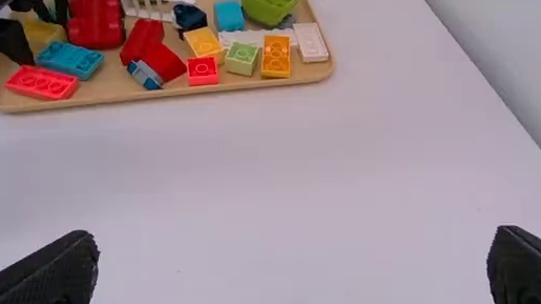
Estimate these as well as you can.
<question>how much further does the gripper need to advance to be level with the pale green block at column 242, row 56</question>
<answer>38.0 cm</answer>
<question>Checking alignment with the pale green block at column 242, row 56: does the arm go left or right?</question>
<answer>left</answer>
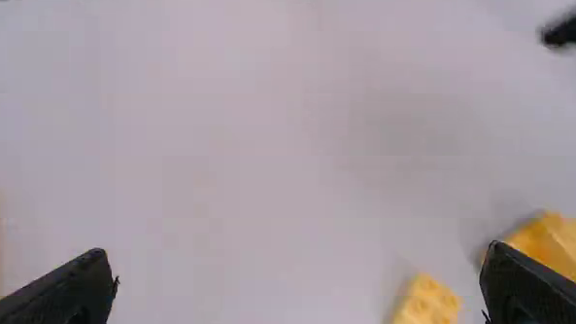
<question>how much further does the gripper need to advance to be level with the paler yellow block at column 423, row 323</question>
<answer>9.0 cm</answer>
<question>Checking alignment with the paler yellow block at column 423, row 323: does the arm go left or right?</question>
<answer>right</answer>
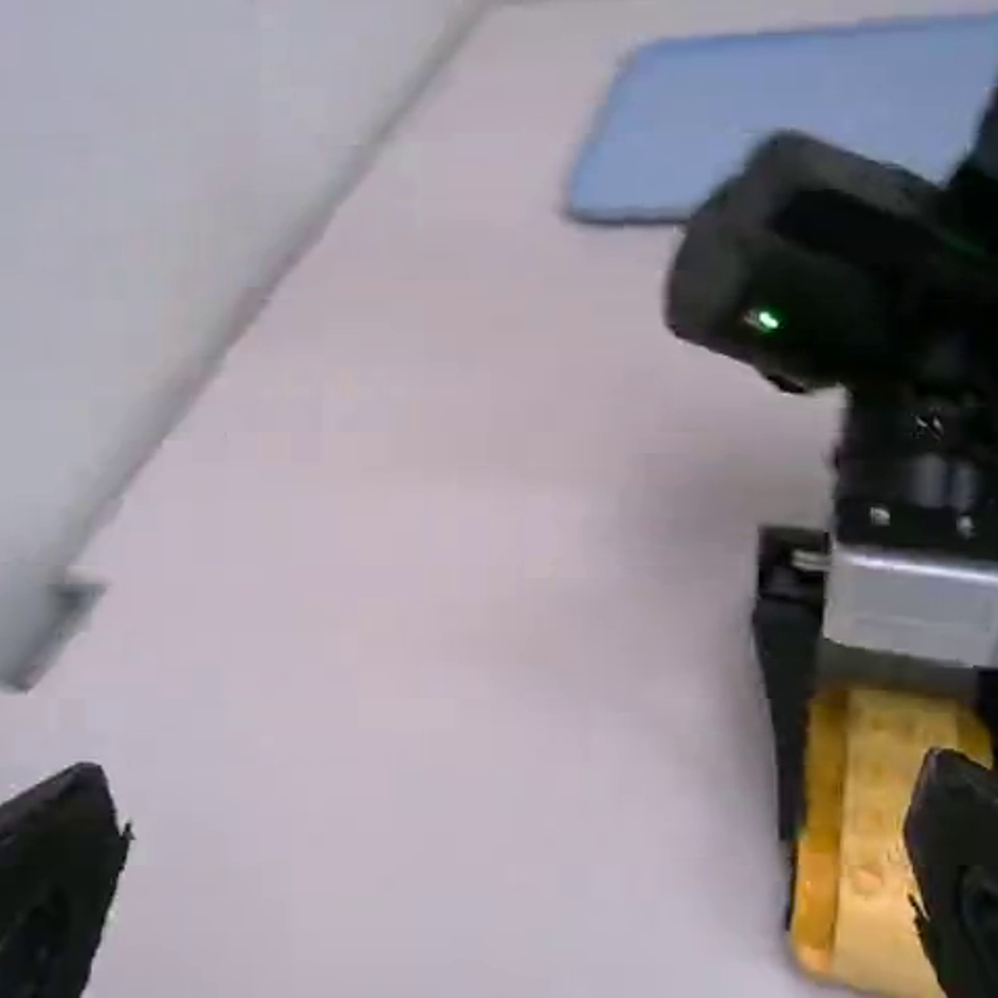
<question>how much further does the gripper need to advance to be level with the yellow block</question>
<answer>13.0 cm</answer>
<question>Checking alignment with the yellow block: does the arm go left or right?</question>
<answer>right</answer>
